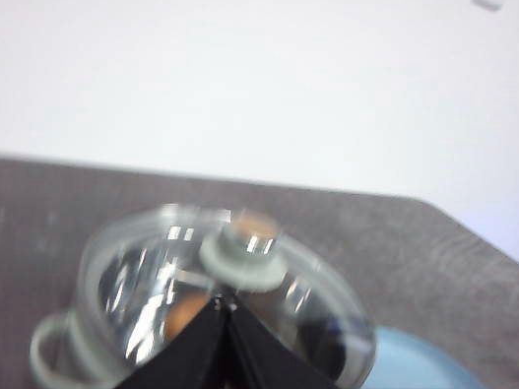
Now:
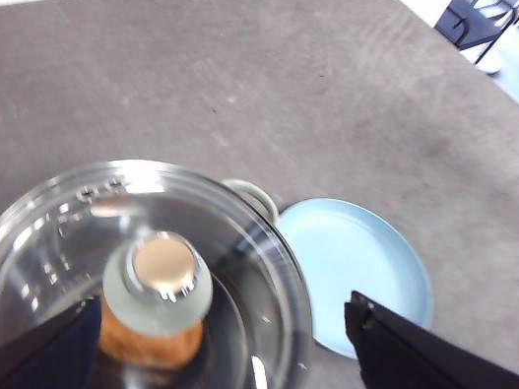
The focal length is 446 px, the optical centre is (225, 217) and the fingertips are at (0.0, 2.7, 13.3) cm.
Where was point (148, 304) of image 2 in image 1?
[236, 257]
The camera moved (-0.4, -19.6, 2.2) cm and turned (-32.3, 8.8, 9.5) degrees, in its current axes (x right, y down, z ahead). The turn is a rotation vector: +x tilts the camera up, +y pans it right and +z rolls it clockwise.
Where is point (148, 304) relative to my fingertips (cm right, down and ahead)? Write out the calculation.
Same point in image 1: (236, 257)
Lens distortion: small
With the camera's turn undone = (236, 257) rotated by (32.3, -8.8, -9.5) degrees = (147, -8)
Parallax in y = -8 - 304 = -312 px
Pixels from centre = -8 - 217 = -225 px
Depth = (focal length × move down - pixels from centre × move ahead) / parallax = (446 × (-19.6) - (-225) × 2.2) / (-312) = (-8741.6 - (-495)) / (-312) = -8246.6 / (-312) = 26.4 cm
Right of the camera = (x - centre x) × depth / focal length = (148 - 225) × 26.4 / 446 = -4.6 cm
Down from the camera = (y - centre y) × depth / focal length = (304 - 217) × 26.4 / 446 = 5.1 cm
Offset = (right, down, depth) - fingertips = (-4.6, 5.1, 26.4) - (0.0, 2.7, 13.3) = (-4.6, 2.4, 13.1) cm
Between the fingers? no
